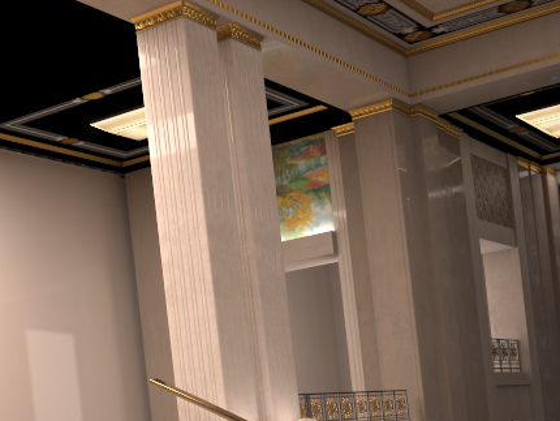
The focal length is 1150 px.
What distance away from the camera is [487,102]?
20.0 m

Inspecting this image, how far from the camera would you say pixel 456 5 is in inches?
721

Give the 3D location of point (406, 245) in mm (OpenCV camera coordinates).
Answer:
(2029, 568, 18694)

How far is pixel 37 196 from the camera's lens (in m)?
19.9

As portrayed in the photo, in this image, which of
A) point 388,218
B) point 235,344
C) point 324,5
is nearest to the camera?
point 235,344

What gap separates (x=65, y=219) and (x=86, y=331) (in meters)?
1.97

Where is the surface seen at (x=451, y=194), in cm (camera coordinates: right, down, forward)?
(299, -24, 2063)

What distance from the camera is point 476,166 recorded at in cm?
2228

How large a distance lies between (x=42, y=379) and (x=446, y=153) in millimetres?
8012

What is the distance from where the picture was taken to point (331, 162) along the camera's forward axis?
20.4 metres

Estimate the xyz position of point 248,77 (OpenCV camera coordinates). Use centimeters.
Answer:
(-41, -165, 1528)

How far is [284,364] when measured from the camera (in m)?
14.7

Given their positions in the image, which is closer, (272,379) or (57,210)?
(272,379)

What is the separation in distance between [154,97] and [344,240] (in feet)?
21.7

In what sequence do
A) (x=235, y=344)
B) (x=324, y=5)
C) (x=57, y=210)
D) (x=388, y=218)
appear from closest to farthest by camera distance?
(x=235, y=344), (x=324, y=5), (x=388, y=218), (x=57, y=210)

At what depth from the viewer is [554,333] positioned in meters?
24.5

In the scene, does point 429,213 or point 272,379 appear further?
point 429,213

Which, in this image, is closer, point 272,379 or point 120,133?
point 272,379

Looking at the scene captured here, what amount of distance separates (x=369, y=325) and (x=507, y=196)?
5.42 m

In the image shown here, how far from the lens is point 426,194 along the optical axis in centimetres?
1940

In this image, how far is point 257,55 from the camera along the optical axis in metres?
15.6

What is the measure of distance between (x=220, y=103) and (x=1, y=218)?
5986 mm

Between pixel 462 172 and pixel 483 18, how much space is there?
347 cm
